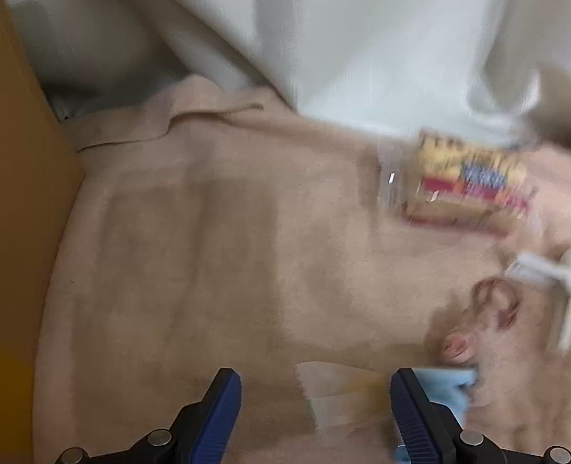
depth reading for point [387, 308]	0.15 metres.
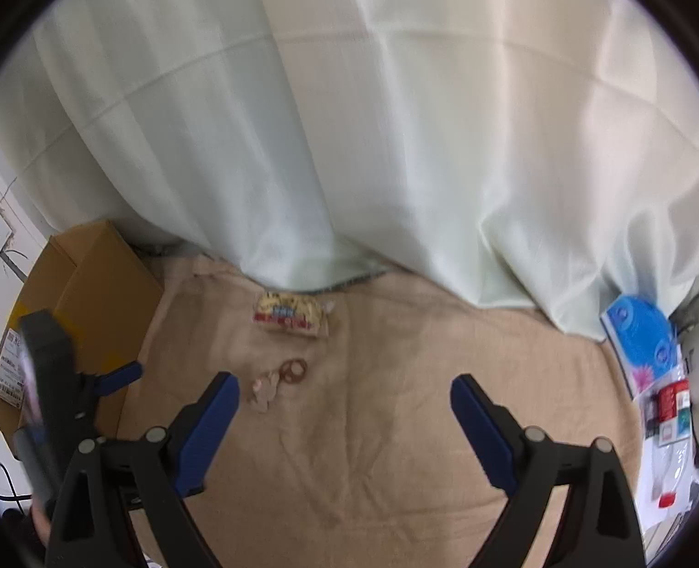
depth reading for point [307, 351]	0.30 metres.
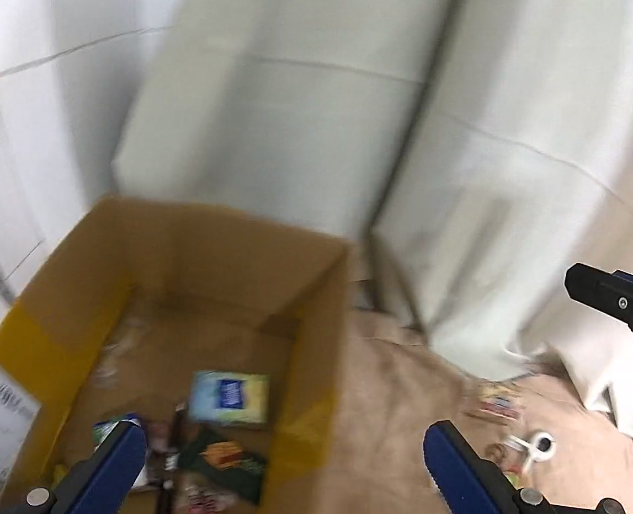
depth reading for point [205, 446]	0.27 metres.
